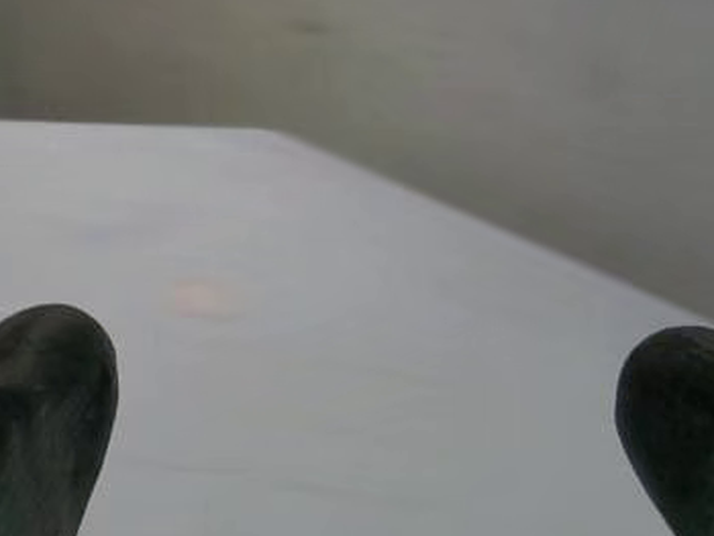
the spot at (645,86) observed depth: 836 mm.
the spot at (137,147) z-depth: 835 mm.
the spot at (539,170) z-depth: 904 mm.
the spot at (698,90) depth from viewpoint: 820 mm.
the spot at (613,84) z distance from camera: 850 mm.
